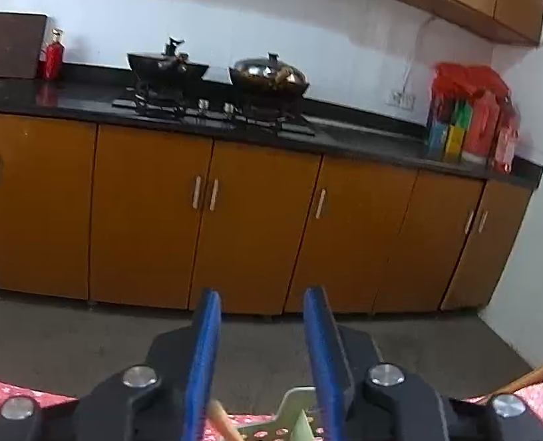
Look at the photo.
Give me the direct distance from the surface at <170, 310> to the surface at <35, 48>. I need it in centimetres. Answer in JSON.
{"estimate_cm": 124}

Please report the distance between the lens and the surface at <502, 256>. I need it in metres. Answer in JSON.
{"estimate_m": 1.80}

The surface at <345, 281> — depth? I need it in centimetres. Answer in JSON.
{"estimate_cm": 162}

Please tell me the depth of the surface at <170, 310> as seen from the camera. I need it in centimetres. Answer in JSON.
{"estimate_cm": 154}

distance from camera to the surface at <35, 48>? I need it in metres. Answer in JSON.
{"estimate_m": 1.41}

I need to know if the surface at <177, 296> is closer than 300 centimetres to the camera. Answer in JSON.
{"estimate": true}

